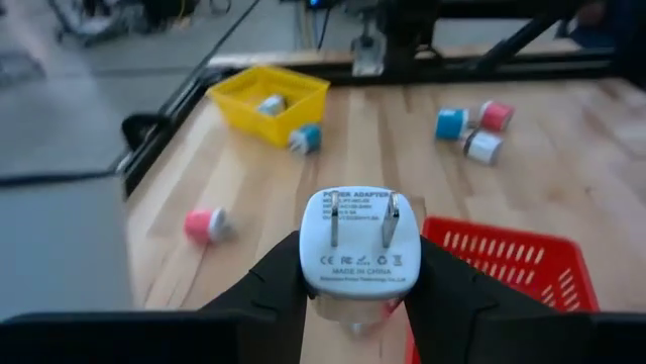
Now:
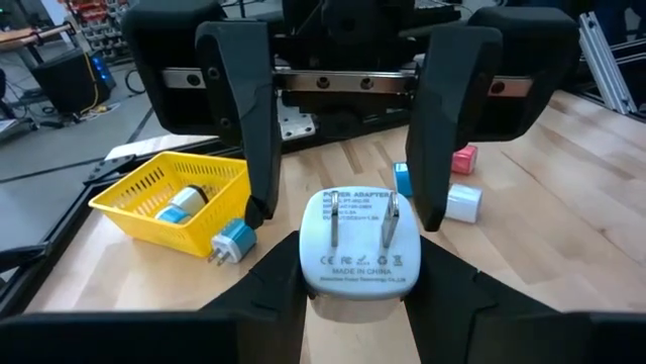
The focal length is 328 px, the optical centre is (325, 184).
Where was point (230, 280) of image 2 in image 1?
[298, 164]
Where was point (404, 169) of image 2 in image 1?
[446, 113]
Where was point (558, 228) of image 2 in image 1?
[554, 181]
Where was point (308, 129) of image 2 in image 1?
[376, 70]
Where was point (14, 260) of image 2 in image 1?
[156, 119]
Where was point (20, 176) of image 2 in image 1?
[113, 71]
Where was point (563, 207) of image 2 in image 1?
[566, 169]
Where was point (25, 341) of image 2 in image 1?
on the gripper
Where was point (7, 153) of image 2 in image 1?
[104, 48]
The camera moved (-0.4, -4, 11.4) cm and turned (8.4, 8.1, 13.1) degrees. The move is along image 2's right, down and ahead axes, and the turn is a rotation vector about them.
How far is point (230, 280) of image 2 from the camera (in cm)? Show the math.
Same point in image 1: (298, 164)
Lens distortion: small
Corrected for the turn = (298, 164) rotated by (-8.4, -8.1, -13.1) degrees = (252, 224)
Parallax in y = 224 − 280 = -56 px
Pixels from centre = 224 − 184 = 40 px
Depth = (focal length × move down − pixels from centre × move ahead) / parallax = (328 × (-4) − 40 × 11.4) / (-56) = (-1312 − 456) / (-56) = -1768 / (-56) = 31.6 cm
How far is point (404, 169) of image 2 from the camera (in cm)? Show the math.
Same point in image 1: (446, 113)
Lens distortion: small
Corrected for the turn = (446, 113) rotated by (-8.4, -8.1, -13.1) degrees = (381, 145)
Parallax in y = 145 − 169 = -24 px
Pixels from centre = 145 − 184 = -39 px
Depth = (focal length × move down − pixels from centre × move ahead) / parallax = (328 × (-4) − (-39) × 11.4) / (-24) = (-1312 − (-444.6)) / (-24) = -867.4 / (-24) = 36.1 cm
